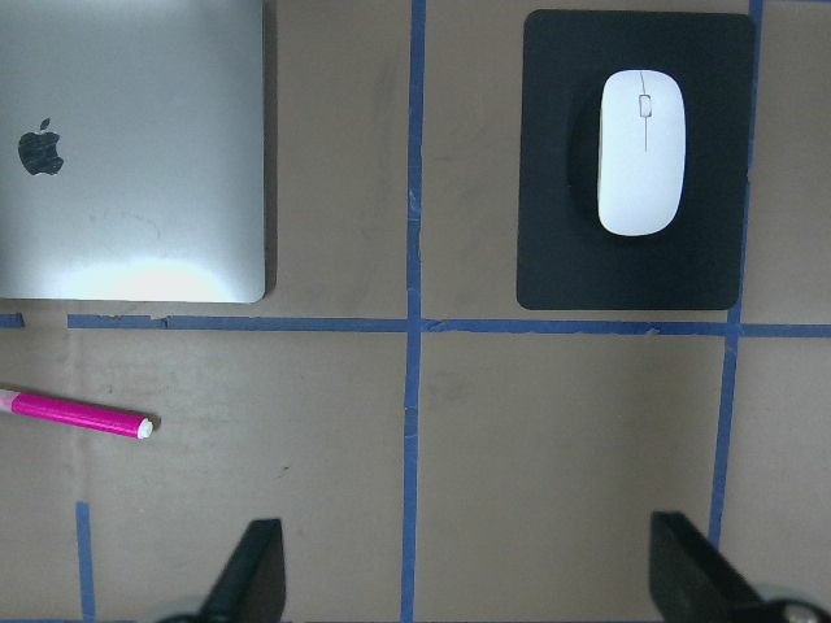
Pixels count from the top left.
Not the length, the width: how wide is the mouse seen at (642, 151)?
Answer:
58mm
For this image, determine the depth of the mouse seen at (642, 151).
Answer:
402mm
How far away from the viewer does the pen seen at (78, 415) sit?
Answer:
436mm
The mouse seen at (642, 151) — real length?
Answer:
110mm
